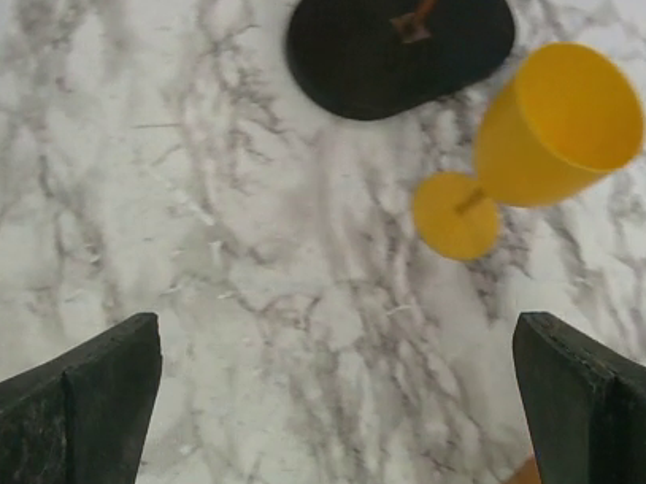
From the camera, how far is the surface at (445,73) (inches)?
The distance between the lens and the surface at (445,73) is 20.2 inches.
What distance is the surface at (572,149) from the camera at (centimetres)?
The surface at (572,149) has a depth from the camera of 38.3 centimetres.
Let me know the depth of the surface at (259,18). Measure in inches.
The surface at (259,18) appears at a camera distance of 19.8 inches.
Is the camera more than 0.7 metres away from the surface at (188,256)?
Nope.
